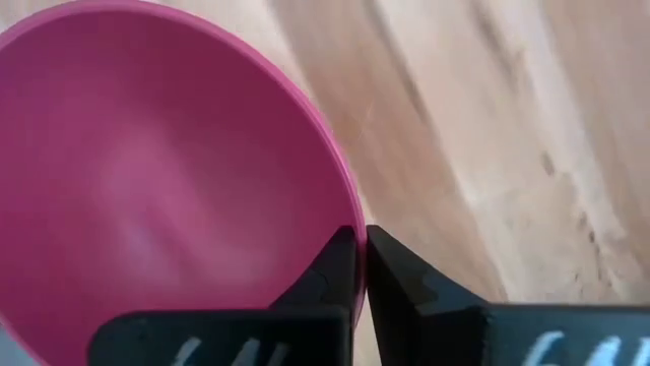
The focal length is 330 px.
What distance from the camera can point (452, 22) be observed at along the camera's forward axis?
14.2 cm

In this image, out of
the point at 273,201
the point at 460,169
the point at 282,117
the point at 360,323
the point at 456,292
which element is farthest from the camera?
the point at 360,323

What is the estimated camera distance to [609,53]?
0.429 feet

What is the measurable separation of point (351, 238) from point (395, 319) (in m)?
0.030

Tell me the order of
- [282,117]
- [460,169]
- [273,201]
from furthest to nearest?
[460,169] → [273,201] → [282,117]

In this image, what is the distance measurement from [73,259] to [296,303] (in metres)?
0.135

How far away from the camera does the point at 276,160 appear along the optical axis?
0.411 feet

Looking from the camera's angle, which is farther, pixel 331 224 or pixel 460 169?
pixel 460 169

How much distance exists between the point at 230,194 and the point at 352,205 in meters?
0.065

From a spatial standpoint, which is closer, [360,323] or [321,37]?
[321,37]

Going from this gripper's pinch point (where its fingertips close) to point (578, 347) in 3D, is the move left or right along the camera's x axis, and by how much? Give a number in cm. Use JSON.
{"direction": "right", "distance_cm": 1.7}

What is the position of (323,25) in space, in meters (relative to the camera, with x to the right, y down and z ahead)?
(-0.004, -0.074, 0.155)

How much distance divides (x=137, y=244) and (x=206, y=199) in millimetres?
40

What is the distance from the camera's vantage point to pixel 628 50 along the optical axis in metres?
0.129

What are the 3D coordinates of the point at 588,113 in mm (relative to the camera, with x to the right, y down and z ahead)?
(108, -30, 138)

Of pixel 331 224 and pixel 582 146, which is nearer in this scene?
pixel 331 224

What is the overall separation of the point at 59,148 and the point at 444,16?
167mm

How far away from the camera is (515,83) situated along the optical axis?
14.2 centimetres

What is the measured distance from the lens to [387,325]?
7.4 centimetres

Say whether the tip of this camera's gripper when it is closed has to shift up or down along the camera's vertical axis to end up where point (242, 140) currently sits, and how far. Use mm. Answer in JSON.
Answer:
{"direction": "up", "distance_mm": 35}

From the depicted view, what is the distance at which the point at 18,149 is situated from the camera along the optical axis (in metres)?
0.123

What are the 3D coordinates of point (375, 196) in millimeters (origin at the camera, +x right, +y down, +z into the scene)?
(22, 7, 170)

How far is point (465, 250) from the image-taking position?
0.165m

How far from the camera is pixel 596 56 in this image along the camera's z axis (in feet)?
0.433

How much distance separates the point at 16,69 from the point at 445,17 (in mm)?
160

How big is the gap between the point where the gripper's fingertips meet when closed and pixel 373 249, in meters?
0.022

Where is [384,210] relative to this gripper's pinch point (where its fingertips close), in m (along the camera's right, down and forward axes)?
(0.017, -0.004, 0.062)
